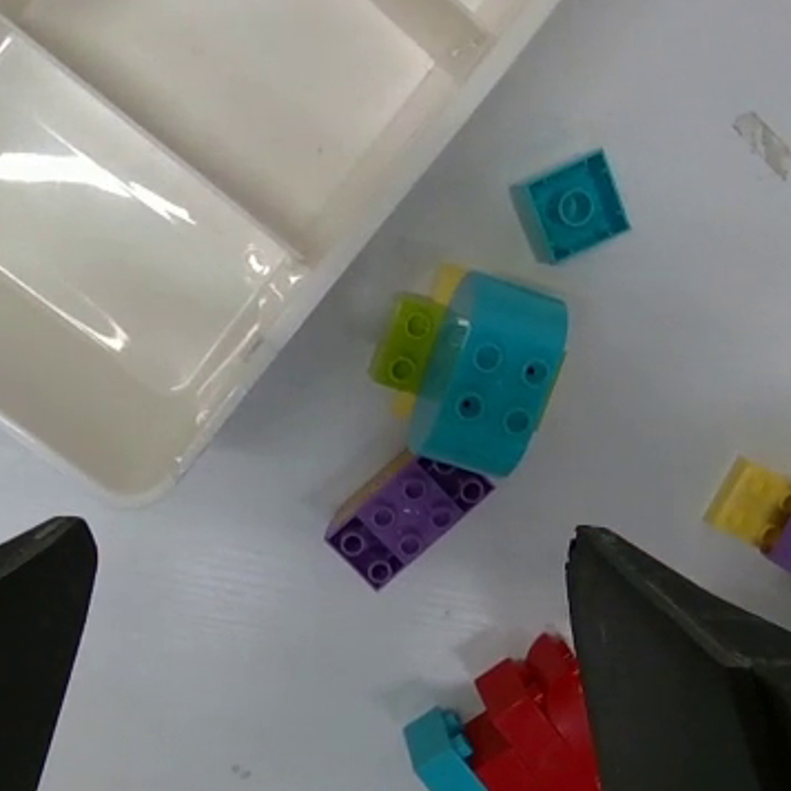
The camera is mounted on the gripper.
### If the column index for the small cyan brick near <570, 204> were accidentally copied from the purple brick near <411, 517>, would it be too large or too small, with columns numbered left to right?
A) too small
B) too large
A

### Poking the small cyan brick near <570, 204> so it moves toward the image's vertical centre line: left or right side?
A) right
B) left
A

